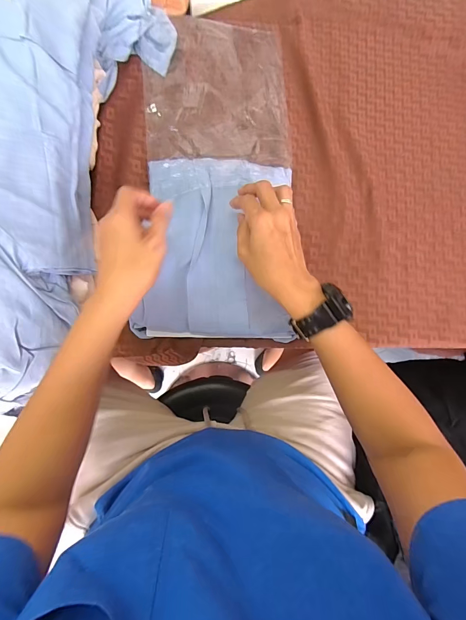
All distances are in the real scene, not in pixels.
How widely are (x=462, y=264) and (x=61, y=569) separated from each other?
23.73 inches

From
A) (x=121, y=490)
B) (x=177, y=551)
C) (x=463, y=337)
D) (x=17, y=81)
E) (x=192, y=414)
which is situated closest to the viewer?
(x=177, y=551)

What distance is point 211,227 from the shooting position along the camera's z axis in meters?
0.439

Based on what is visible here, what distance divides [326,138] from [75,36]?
36.0 cm

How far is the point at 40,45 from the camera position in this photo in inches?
13.31

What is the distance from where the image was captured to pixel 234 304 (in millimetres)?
436

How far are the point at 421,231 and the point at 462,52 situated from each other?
1.080ft

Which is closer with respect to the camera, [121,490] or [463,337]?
[121,490]

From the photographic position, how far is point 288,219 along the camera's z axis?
0.360 m

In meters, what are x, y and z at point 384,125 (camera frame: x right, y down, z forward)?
(0.250, -0.303, 0.527)

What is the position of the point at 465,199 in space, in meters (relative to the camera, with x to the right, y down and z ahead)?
(0.373, -0.177, 0.513)

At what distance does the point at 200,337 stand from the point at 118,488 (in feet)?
0.730

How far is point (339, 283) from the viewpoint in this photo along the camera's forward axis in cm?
47.9

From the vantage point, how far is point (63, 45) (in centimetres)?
35.3

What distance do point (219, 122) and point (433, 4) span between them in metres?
0.420

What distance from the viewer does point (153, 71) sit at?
1.659ft

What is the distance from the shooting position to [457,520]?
22.7cm

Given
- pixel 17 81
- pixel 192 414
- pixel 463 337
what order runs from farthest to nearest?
pixel 192 414 > pixel 463 337 > pixel 17 81

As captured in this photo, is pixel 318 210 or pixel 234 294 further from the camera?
pixel 318 210

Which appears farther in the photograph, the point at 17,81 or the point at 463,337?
the point at 463,337

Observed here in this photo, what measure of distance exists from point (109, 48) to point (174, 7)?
16.8 centimetres

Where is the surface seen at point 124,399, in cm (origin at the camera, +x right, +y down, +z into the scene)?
(-17.8, 14.8, 52.7)

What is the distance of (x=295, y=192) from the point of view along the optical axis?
0.503 metres
